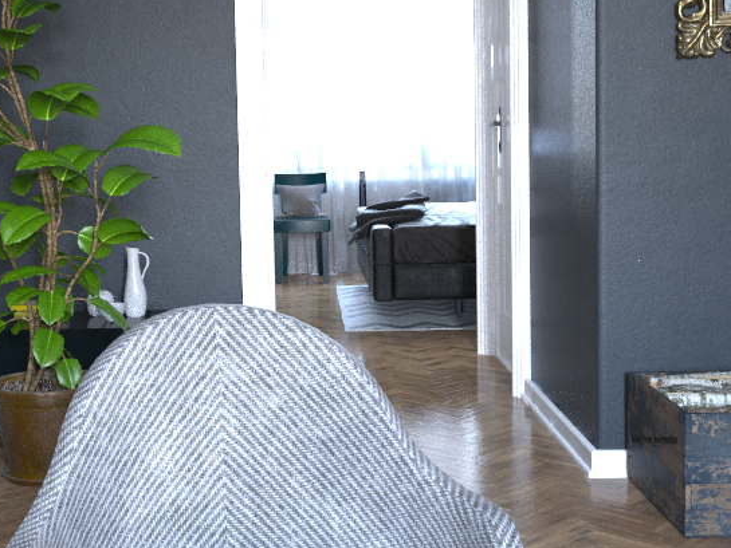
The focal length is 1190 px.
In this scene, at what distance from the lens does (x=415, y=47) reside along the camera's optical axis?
9211mm

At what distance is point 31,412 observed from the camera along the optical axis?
140 inches

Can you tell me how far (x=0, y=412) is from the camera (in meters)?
3.60

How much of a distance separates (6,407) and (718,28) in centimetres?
241

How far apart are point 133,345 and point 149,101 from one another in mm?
3202

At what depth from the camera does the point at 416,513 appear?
64.1 inches

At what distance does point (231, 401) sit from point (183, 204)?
313cm

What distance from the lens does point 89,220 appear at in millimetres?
4717

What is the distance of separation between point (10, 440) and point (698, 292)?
2.15 m

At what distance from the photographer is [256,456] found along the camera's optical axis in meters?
1.69

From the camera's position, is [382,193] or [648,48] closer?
[648,48]

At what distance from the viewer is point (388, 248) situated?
6532 millimetres

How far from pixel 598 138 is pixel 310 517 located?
2.23 m

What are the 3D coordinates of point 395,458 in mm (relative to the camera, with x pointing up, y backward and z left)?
(-252, -1641, -39)

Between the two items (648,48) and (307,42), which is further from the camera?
(307,42)

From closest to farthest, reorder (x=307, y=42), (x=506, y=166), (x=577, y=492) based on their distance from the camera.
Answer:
(x=577, y=492), (x=506, y=166), (x=307, y=42)

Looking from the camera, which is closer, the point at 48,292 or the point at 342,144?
the point at 48,292

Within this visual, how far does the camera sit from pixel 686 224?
12.1 feet

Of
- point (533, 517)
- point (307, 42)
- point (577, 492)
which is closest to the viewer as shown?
point (533, 517)

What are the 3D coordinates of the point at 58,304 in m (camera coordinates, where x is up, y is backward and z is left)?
(-0.10, -3.57, 0.94)

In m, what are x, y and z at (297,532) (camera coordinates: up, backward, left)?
(-0.37, -1.70, 0.10)

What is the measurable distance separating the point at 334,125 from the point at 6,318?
4994 millimetres

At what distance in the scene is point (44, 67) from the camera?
464 centimetres
